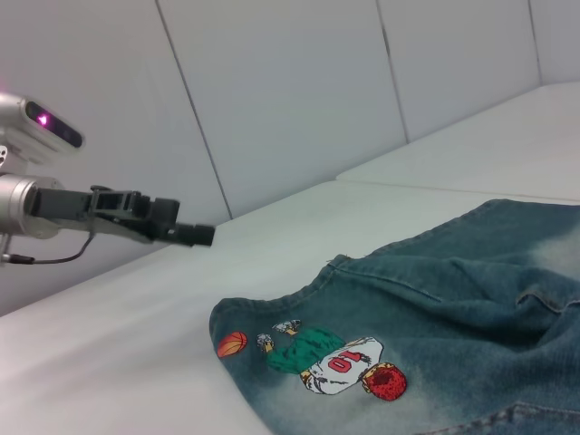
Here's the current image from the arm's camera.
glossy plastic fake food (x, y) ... Can't see any glossy plastic fake food
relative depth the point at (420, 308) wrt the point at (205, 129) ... -19.8 inches
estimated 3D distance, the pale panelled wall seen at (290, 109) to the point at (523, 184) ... 17.2 inches
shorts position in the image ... (435, 317)
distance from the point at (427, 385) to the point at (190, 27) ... 28.1 inches
